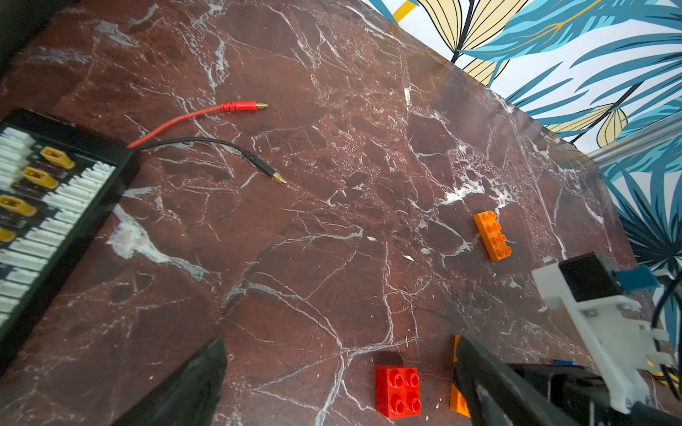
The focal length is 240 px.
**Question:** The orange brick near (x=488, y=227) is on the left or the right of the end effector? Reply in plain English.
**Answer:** The orange brick near (x=488, y=227) lies to the gripper's right.

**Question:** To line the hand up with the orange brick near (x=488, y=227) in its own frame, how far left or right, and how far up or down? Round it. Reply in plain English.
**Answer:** The sideways and vertical offset from the gripper's axis to the orange brick near (x=488, y=227) is 21 centimetres right and 8 centimetres down.

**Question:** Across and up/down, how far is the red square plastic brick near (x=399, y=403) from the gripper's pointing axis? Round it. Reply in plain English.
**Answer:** Aligning the claw with the red square plastic brick near (x=399, y=403) in the gripper's frame takes 5 centimetres right and 12 centimetres down.

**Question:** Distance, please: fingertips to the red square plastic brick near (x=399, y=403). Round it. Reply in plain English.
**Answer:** The red square plastic brick near (x=399, y=403) lies roughly 14 centimetres from the fingertips.

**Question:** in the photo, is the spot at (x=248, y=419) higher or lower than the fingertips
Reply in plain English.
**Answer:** The spot at (x=248, y=419) is lower in the photo.

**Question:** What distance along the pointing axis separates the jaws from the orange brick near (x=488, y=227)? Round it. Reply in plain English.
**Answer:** Along the gripper's pointing direction, the orange brick near (x=488, y=227) lies ahead of the fingertips by 22 centimetres.

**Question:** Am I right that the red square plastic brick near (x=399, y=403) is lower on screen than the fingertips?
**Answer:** Yes.

